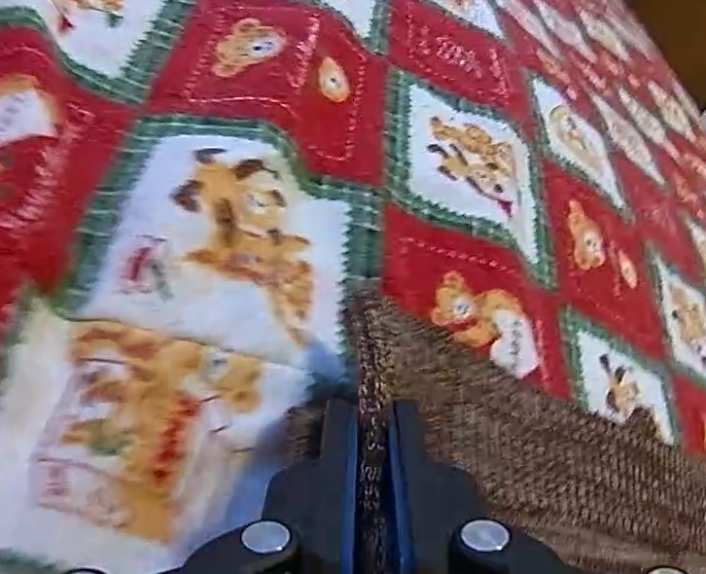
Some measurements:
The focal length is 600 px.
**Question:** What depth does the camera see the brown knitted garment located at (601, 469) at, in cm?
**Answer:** I'd estimate 17.9 cm.

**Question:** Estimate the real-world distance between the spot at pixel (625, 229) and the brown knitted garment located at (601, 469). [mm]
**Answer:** My estimate is 195 mm.

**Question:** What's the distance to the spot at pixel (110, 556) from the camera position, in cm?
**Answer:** That's 10.2 cm.

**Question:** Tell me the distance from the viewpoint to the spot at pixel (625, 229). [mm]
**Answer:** About 330 mm.

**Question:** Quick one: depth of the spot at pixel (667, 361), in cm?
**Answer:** Around 28.4 cm.

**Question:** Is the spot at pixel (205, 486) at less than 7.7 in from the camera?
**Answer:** Yes

